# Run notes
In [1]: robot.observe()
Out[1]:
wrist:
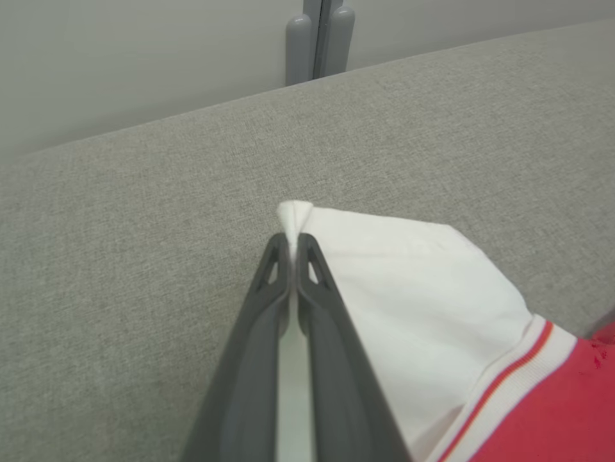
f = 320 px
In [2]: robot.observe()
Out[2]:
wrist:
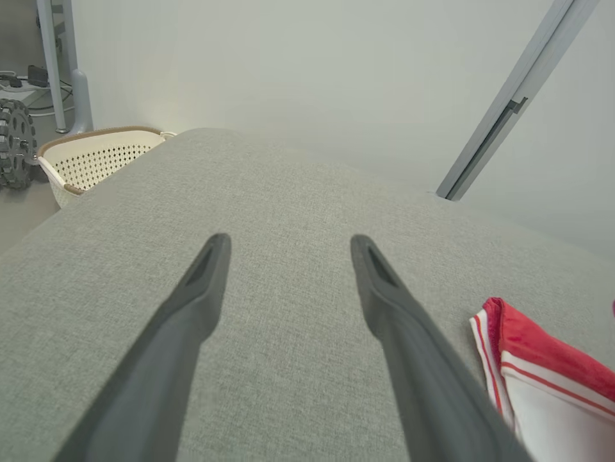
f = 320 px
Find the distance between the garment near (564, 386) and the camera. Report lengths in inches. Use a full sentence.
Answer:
The camera is separated from the garment near (564, 386) by 9.5 inches.
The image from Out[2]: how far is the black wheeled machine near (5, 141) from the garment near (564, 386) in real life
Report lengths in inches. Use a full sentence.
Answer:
The vector from the garment near (564, 386) to the black wheeled machine near (5, 141) has a length of 39.4 inches.
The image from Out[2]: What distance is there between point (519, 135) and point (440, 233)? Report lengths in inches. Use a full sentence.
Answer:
A string stretched from point (519, 135) to point (440, 233) would measure 18.4 inches.
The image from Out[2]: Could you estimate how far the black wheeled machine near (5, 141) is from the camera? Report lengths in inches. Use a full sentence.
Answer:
The estimated depth of the black wheeled machine near (5, 141) from the camera is 25.4 inches.
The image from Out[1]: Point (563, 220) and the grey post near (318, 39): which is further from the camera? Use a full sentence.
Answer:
Of point (563, 220) and the grey post near (318, 39), the one farther from the camera is the grey post near (318, 39).
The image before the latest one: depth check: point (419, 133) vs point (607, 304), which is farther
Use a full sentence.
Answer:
Depth comparison of point (419, 133) and point (607, 304): the farther is point (419, 133).
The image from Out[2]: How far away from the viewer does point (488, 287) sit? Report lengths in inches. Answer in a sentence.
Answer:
The distance between the camera and point (488, 287) comes out to 12.8 inches.
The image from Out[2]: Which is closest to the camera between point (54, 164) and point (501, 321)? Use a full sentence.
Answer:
In the comparison between point (54, 164) and point (501, 321), the closer to the camera is point (501, 321).
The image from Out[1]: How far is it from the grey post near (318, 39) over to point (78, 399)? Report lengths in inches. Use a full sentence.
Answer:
As the crow flies, the grey post near (318, 39) to point (78, 399) is 20.8 inches.
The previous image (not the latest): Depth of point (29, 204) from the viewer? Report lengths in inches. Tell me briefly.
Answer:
Measured from the camera, point (29, 204) is 7.1 inches away.
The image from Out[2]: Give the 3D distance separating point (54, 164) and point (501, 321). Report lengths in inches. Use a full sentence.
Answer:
In the real scene, point (54, 164) and point (501, 321) are separated by 35.9 inches, point to point.
